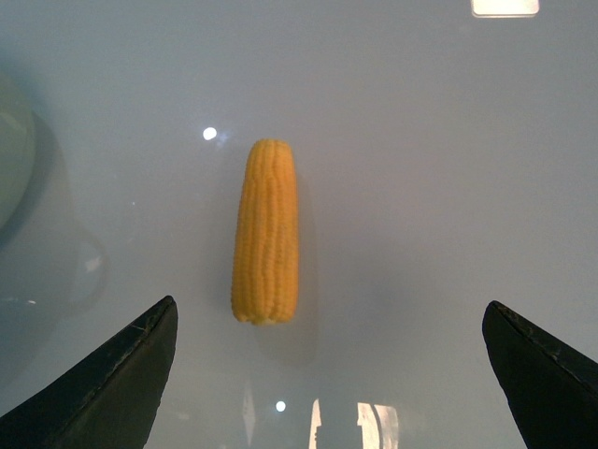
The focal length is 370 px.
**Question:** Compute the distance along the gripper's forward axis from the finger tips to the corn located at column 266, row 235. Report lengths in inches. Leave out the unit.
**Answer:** 6.1

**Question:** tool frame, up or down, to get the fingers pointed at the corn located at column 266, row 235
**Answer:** down

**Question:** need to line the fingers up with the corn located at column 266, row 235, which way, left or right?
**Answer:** left

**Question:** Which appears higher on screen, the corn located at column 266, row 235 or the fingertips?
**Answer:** the corn located at column 266, row 235

